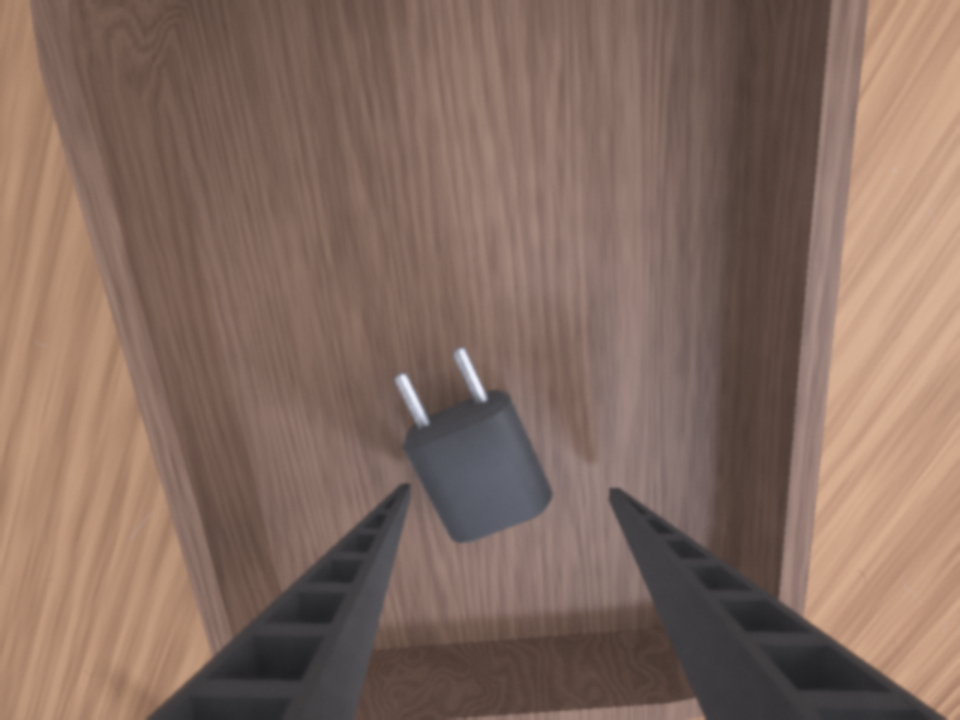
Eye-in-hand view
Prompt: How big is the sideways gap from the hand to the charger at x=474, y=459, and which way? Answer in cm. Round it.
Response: Approximately 1cm left.

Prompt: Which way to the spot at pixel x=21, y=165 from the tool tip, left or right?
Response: Confirmed: left.

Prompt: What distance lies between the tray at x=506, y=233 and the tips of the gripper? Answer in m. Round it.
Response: I'd put it at 0.08m.

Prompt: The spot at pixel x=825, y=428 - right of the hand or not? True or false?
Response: True.

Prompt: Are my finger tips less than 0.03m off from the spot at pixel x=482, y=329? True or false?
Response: False.

